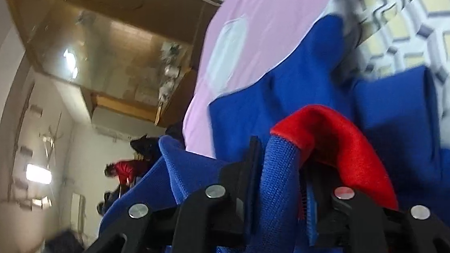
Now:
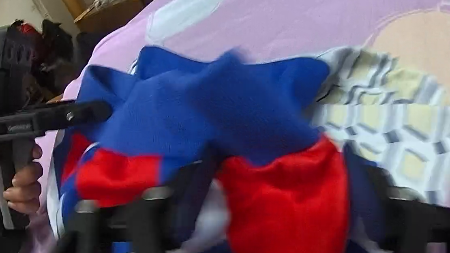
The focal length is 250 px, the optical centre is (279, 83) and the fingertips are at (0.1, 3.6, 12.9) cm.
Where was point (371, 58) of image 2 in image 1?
out of view
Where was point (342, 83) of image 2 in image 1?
[363, 17]
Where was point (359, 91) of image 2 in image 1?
[379, 13]
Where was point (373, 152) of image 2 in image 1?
[418, 56]
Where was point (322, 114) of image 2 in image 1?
[362, 55]
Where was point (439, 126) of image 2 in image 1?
out of view
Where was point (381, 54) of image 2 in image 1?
out of view
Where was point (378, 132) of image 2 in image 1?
[412, 36]
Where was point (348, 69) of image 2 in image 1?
[358, 3]
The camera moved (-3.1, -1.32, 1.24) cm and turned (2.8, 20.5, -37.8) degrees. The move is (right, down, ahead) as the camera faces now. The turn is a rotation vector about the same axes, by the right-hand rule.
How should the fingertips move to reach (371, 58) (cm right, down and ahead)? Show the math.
Same point in image 1: out of view, so can't triangulate
Estimated depth ≈ 16.8 cm
Right of the camera ≈ 6.5 cm
Down from the camera ≈ -1.8 cm
Offset = (right, down, depth) - fingertips = (6.5, -1.8, 16.8) - (0.1, 3.6, 12.9) = (6.4, -5.4, 3.9) cm
Between the fingers? no
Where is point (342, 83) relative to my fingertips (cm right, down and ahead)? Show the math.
Same point in image 1: (363, 17)
Lens distortion: too large to triangulate
Estimated depth ≈ 18.1 cm
Right of the camera = (x - centre x) · depth / focal length = (342 - 279) · 18.1 / 250 = 4.6 cm
Down from the camera = (y - centre y) · depth / focal length = (83 - 83) · 18.1 / 250 = 0.0 cm
Offset = (right, down, depth) - fingertips = (4.6, 0.0, 18.1) - (0.1, 3.6, 12.9) = (4.5, -3.6, 5.2) cm
Between the fingers? no
